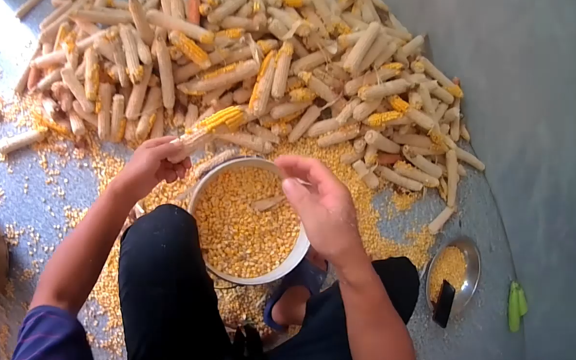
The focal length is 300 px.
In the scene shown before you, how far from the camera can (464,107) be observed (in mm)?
1040

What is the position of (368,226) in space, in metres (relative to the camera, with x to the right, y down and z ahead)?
(0.254, 0.146, 0.907)

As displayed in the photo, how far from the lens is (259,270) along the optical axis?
2.016 feet

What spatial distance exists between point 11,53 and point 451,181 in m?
1.703

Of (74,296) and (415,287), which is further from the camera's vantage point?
(415,287)

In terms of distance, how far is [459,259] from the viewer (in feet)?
3.211

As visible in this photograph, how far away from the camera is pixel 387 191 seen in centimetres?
94.9

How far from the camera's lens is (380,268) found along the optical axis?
1.367 feet

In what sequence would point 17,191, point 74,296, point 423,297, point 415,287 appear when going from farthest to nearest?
point 423,297 → point 17,191 → point 415,287 → point 74,296

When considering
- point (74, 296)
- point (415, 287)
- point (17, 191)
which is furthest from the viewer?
point (17, 191)

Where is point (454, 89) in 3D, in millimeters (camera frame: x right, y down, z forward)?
(644, -315, 963)

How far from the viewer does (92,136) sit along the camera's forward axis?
72.8 centimetres

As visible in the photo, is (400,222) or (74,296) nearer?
(74,296)

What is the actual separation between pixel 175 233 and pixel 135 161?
0.142m

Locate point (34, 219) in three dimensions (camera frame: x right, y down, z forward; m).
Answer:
(-0.744, 0.138, 0.654)

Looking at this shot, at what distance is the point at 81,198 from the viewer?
0.702m

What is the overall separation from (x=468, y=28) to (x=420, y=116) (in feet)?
1.542

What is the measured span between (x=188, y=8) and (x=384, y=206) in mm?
846

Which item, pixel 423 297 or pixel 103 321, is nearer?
pixel 103 321

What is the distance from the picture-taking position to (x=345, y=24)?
2.701ft

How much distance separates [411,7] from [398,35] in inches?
5.24

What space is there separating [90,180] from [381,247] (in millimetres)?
904

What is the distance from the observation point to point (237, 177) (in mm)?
622
